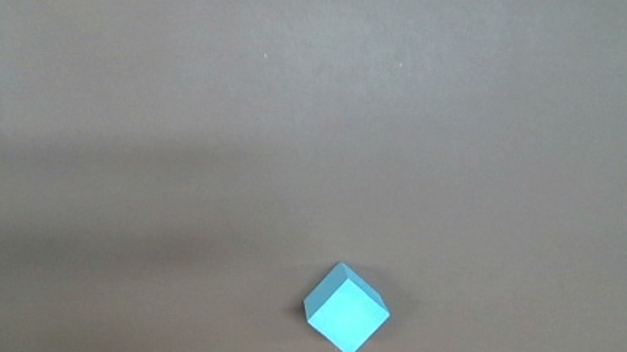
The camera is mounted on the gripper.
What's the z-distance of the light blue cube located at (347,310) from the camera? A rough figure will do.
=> 56 cm
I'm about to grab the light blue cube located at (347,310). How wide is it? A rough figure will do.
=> 8 cm
